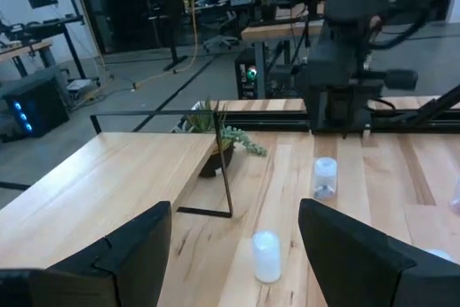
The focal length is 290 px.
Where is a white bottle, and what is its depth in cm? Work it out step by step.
Pixel: (265, 239)
Opposite edges: (254, 257), (280, 255)
Apparent size = √((280 - 254)² + (257 - 255)²) = 26 px
True size ≈ 3.0 cm
Depth = focal length · true size / apparent size = 290 · 3.0 / 26 = 33.5 cm
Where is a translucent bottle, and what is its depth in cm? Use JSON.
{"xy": [326, 164], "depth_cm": 44.3}
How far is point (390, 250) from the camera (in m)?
0.065
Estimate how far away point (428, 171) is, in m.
0.480
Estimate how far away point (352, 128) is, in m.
0.598
